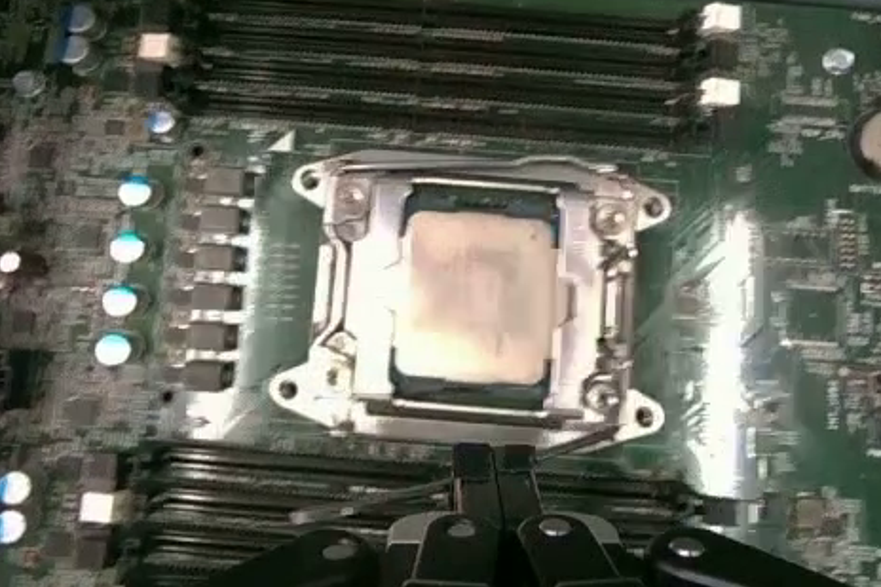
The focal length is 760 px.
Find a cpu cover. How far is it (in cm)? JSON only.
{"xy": [354, 280], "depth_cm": 19.8}
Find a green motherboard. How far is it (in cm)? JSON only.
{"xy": [794, 297], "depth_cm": 20.4}
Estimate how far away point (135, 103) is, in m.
0.209
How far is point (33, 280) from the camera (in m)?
0.201
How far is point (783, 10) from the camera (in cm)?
21.6
